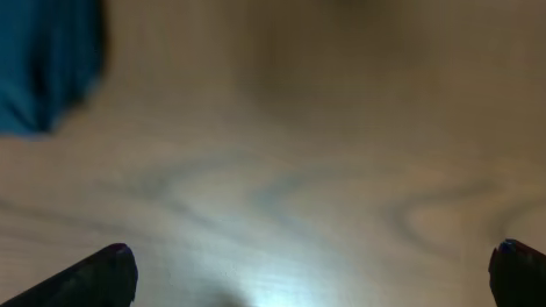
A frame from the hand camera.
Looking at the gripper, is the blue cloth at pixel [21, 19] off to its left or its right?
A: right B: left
B

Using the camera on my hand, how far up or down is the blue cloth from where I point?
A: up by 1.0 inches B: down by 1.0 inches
A

